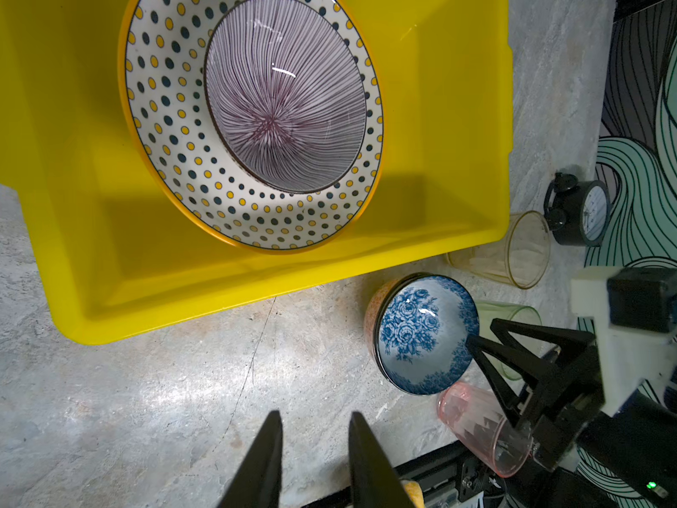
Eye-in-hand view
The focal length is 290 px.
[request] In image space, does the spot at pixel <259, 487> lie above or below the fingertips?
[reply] below
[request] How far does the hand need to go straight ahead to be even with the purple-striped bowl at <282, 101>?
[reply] about 0.193 m
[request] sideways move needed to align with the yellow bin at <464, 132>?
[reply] right 0.162 m
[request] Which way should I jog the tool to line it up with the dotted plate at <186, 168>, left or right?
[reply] left
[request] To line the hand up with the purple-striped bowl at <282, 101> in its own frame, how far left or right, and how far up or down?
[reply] left 0.022 m, up 0.092 m
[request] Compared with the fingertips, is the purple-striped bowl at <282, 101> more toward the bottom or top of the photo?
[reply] top
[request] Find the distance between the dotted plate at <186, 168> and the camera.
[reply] about 0.206 m
